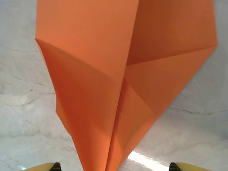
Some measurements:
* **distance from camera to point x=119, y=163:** 12.8 cm
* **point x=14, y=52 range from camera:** 16.8 cm
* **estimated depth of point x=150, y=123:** 12.7 cm
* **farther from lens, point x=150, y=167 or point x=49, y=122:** point x=49, y=122
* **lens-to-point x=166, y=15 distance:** 11.5 cm
